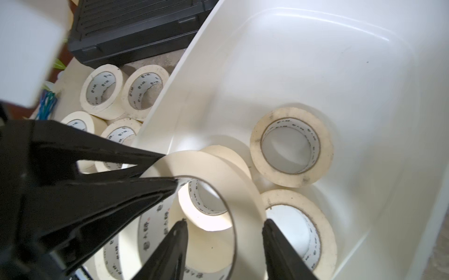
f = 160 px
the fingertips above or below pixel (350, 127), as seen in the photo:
below
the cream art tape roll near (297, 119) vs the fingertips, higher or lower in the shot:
higher
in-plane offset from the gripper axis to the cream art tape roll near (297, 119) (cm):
right: 10.9 / up: 0.8
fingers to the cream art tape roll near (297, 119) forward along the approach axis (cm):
16.3
